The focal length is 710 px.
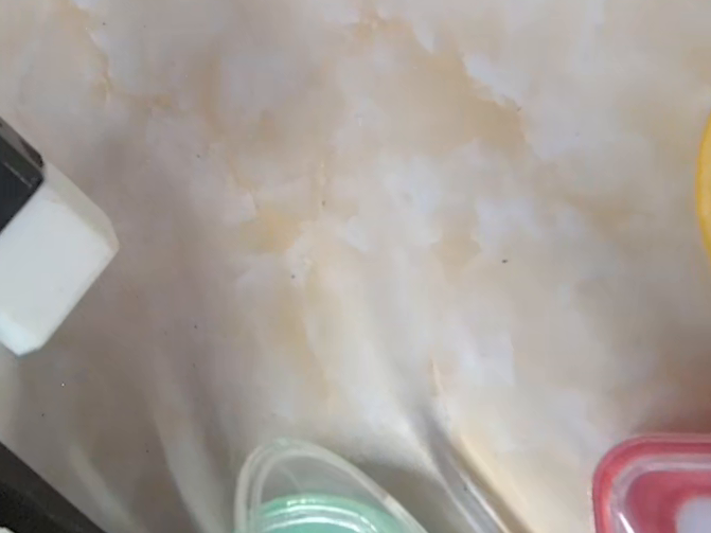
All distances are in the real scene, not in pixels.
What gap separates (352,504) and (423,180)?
7.6 centimetres

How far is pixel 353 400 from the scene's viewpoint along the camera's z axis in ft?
0.613

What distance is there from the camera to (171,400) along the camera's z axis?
0.685 ft

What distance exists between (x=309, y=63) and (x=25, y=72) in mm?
118

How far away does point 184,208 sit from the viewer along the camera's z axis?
0.695 ft

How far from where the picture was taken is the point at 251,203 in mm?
203

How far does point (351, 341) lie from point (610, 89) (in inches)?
3.27

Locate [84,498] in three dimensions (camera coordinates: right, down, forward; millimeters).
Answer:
(-87, 68, 219)

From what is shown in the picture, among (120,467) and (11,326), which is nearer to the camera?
(11,326)

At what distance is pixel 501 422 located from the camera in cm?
17.3

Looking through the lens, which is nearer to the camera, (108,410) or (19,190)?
(19,190)

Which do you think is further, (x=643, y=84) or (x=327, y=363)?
(x=327, y=363)

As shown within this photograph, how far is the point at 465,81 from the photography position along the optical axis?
0.596 ft

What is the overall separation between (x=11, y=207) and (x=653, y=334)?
0.133m

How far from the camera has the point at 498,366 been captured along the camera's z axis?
17.4 cm

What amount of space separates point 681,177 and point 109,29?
17.6cm

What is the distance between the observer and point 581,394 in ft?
0.548

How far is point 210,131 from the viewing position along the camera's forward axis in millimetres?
210

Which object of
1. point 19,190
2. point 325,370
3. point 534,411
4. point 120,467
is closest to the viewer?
point 19,190

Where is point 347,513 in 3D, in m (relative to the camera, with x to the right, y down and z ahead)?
(-0.004, 0.055, 0.176)

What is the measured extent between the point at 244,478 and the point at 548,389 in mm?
80

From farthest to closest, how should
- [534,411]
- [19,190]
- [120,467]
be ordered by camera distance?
[120,467]
[534,411]
[19,190]

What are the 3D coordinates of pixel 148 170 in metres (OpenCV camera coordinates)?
(-0.067, -0.029, 0.218)
